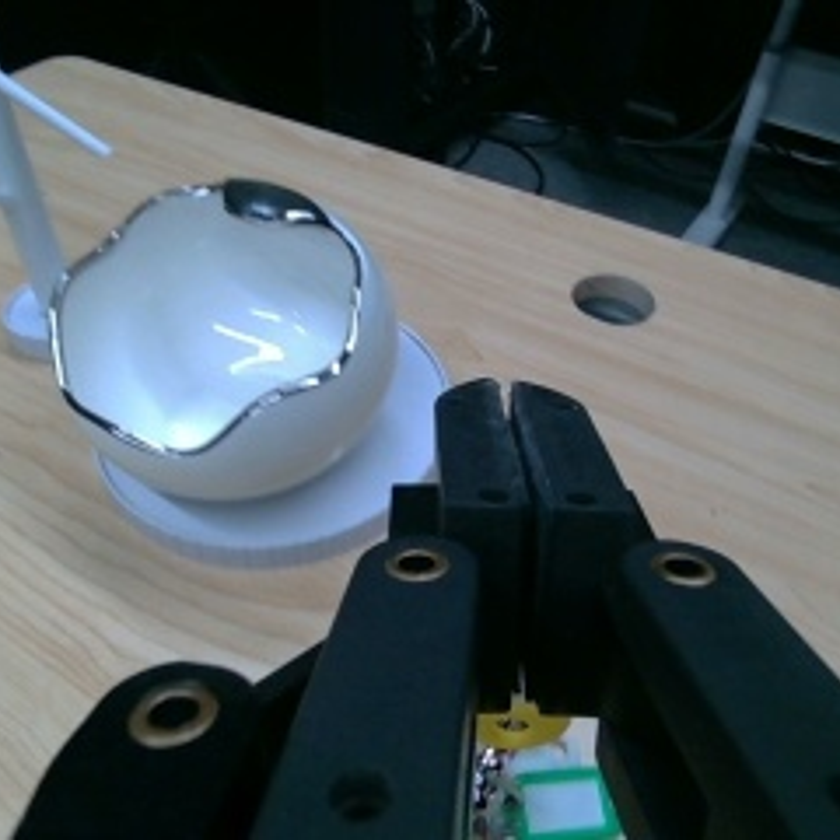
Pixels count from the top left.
> Tell me the distance from the viewpoint to the bowl. Give it in cm.
Approximately 35.5 centimeters
> Is the bowl more than 30 centimeters wide, edge to edge?
No
